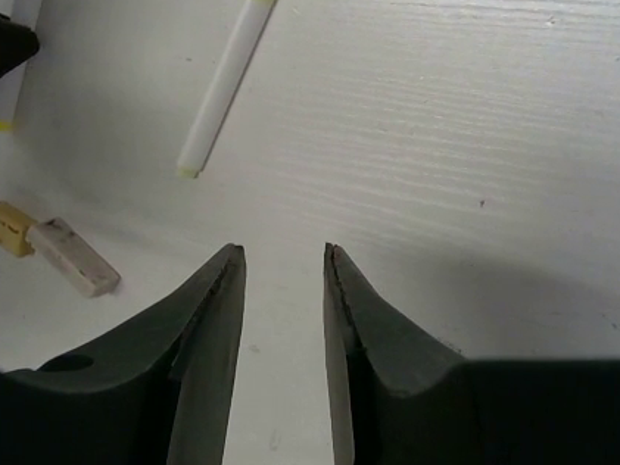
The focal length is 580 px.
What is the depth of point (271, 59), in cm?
26.1
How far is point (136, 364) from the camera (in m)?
0.074
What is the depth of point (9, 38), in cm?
29.4
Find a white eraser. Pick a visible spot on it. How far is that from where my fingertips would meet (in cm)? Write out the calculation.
Where the fingertips would meet: pixel (283, 257), depth ≈ 14.9 cm
White eraser: pixel (53, 239), depth ≈ 32.2 cm
Ahead = object depth − fingertip depth = 32.2 − 14.9 = 17.3 cm
Right of the fingertips ≈ -13.6 cm
Down from the fingertips ≈ 0.9 cm
Straight-line distance = √(ahead² + right² + down²) = √(17.3² + (-13.6)² + 0.9²) = 22.0 cm
